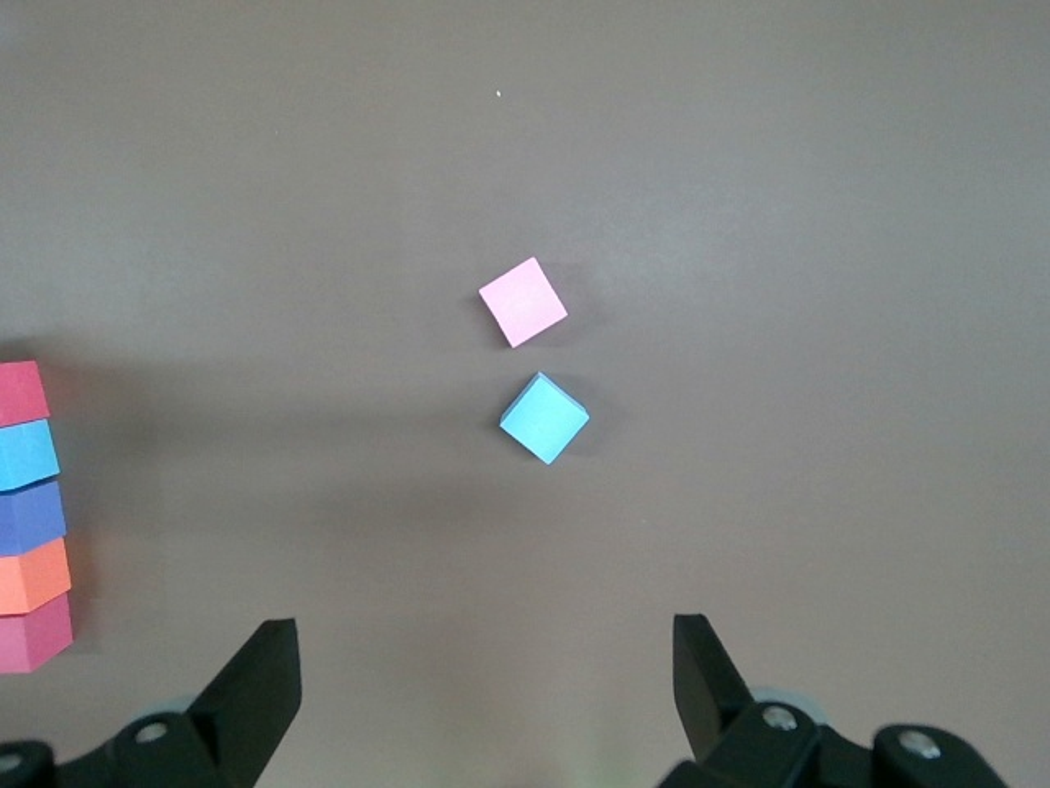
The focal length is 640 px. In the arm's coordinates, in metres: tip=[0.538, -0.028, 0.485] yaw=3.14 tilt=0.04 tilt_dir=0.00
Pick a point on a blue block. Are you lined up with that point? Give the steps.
Blue block: at (545, 417)
Spot straight below the gripper: (531, 407)
Offset right in the image ≈ 0.013 m
Offset up in the image ≈ -0.010 m
Image right, in the arm's axes = (cos(yaw), sin(yaw)) = (cos(3.14), sin(3.14)) = (-1.000, 0.002)
Image up, in the arm's axes = (-sin(yaw), cos(yaw)) = (-0.002, -1.000)
Move = offset right × image right + offset up × image up = 0.013 × (-1.000, 0.002) + (-0.010) × (-0.002, -1.000) = (-0.013, 0.010) m
Target = tip + move = (0.538, -0.028) + (-0.013, 0.010) = (0.525, -0.018) m
Distance to move = √((-0.013)² + 0.010²) = 0.016 m
Lined up (within 0.02 m)? 0.016 < 0.02, so yes
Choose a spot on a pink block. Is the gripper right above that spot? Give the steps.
Pink block: at (522, 302)
Spot straight below the gripper: (531, 407)
Offset right in the image ≈ -0.006 m
Offset up in the image ≈ 0.096 m
Image right, in the arm's axes = (cos(yaw), sin(yaw)) = (cos(3.14), sin(3.14)) = (-1.000, 0.002)
Image up, in the arm's axes = (-sin(yaw), cos(yaw)) = (-0.002, -1.000)
Move = offset right × image right + offset up × image up = -0.006 × (-1.000, 0.002) + 0.096 × (-0.002, -1.000) = (0.006, -0.096) m
Target = tip + move = (0.538, -0.028) + (0.006, -0.096) = (0.544, -0.124) m
Distance to move = √(0.006² + (-0.096)²) = 0.096 m
Lined up (within 0.02 m)? 0.096 ≥ 0.02, so no
